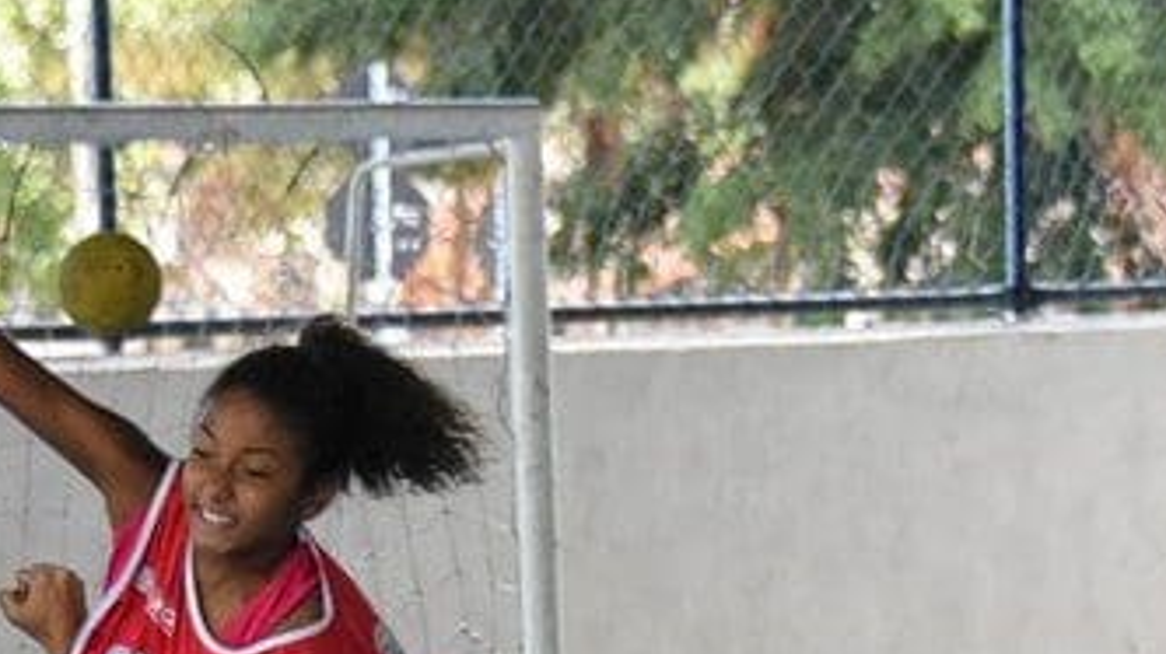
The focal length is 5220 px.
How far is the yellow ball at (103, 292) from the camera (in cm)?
1005.5
